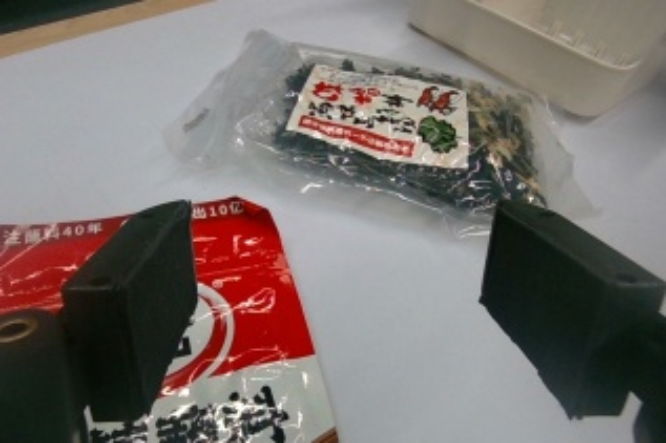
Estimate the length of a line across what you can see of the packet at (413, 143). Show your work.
Real span ≈ 27.9 cm
Edge pixels: (202, 92), (574, 183)
Span in the image = √((574 - 202)² + (183 - 92)²) = 383 px
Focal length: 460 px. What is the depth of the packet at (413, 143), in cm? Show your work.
Depth = focal length × real span / span in the image = 460 × 27.9 / 383 = 33.5 cm
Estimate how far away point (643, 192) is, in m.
0.34
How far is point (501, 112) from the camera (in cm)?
34.3
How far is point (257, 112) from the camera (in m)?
0.31
